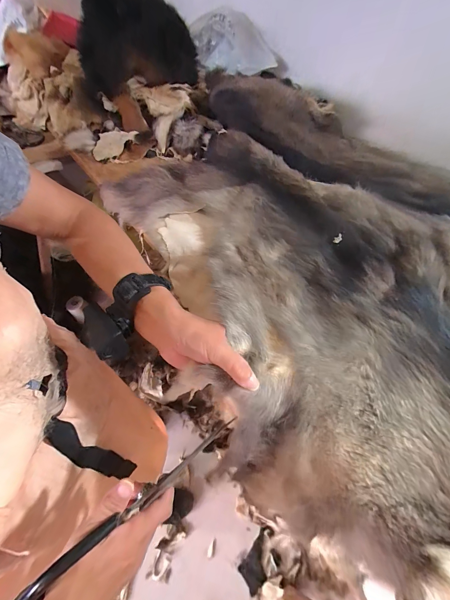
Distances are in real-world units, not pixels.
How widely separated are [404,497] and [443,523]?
26 millimetres

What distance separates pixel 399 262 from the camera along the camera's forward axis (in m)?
0.372

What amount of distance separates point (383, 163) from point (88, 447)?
0.743 meters

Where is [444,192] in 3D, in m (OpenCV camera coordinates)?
(0.415, -0.206, 0.472)

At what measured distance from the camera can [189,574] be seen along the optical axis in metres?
0.850

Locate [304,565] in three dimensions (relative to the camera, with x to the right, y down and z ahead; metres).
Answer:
(0.245, 0.813, 0.860)

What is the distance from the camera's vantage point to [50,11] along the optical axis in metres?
0.695

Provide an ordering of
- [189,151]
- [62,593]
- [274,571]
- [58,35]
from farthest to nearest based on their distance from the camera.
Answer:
[274,571], [58,35], [189,151], [62,593]

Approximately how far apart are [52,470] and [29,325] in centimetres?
18.9

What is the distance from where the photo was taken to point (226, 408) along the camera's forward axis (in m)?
1.116

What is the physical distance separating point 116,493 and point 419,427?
0.294m

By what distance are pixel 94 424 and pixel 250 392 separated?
0.246 m

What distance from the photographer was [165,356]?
279mm

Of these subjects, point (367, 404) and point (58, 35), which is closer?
point (367, 404)

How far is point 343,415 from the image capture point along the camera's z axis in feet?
0.861

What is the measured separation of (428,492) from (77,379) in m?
0.410

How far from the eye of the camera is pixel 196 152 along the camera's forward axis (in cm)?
62.1

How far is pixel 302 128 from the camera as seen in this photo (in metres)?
0.585

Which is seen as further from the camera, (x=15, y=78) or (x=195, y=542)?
(x=195, y=542)

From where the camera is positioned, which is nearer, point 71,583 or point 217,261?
point 71,583

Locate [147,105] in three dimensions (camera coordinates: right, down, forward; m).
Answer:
(-0.200, -0.505, 0.625)

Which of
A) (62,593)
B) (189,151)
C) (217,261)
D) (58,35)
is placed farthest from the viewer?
(58,35)

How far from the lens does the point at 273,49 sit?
2.231ft
